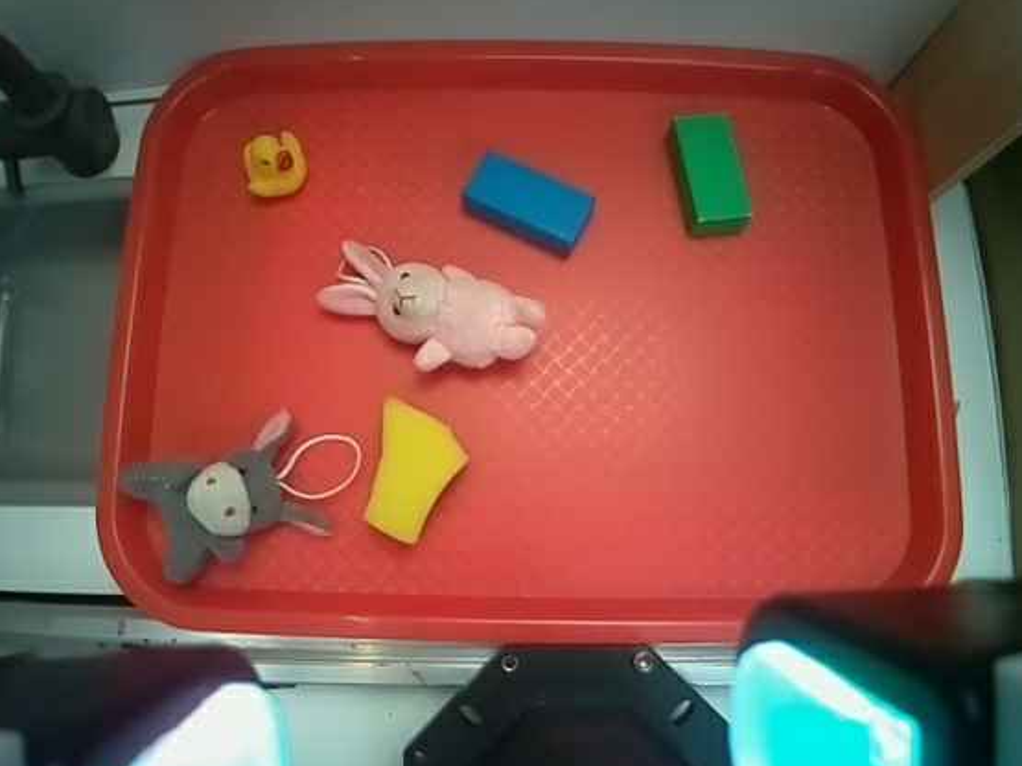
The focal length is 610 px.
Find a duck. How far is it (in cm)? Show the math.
Pixel: (273, 166)
Endpoints: (270, 135), (281, 197)
Apparent size = √((281 − 270)² + (197 − 135)²) = 63 px
Real size ≈ 3.1 cm
Distance from the camera = focal length × real size ÷ apparent size = 610 × 3.1 ÷ 63 = 30.0 cm
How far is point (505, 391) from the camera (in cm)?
28.9
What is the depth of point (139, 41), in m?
0.293
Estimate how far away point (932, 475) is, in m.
0.279
